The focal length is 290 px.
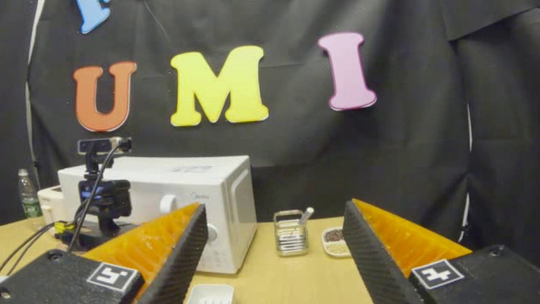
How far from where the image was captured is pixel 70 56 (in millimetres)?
920

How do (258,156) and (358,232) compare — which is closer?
(358,232)

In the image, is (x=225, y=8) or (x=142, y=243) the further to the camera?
(x=225, y=8)

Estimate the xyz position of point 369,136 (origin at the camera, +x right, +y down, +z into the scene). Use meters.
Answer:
(0.336, -0.048, 0.897)

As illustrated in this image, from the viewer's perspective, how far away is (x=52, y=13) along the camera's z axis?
0.88 m

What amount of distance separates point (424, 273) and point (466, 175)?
1007 millimetres

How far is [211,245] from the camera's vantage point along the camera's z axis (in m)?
0.52

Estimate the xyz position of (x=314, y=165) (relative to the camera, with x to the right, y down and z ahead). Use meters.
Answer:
(0.150, 0.055, 0.930)

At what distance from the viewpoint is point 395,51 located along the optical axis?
85.7 centimetres

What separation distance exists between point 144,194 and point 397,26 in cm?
100.0

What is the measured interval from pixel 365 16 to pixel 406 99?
0.37 meters

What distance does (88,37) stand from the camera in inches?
36.18

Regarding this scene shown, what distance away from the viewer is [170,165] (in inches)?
26.29

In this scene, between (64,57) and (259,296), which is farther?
(64,57)

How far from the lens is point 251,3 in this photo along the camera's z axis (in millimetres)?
890

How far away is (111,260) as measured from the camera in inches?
3.57

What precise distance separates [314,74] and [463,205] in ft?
2.63
